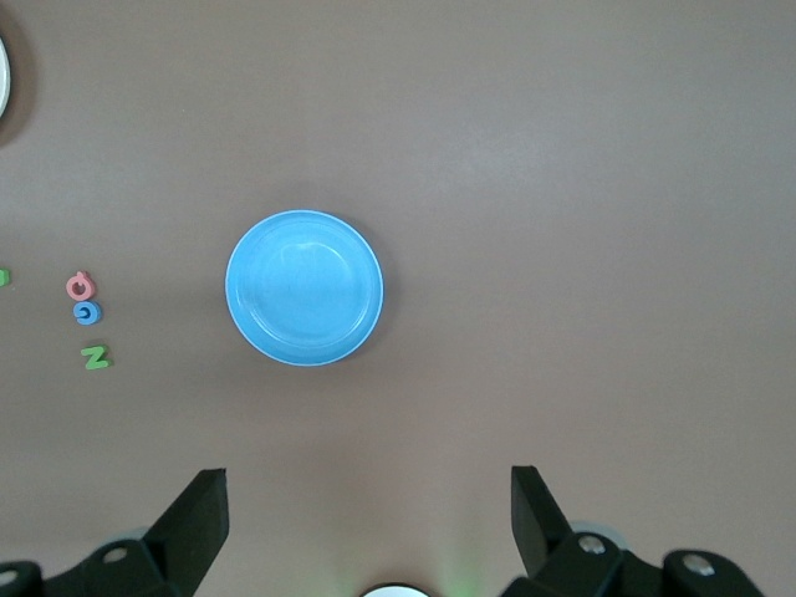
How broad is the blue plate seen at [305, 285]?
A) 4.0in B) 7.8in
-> B
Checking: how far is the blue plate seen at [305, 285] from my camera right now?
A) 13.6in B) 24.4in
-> B
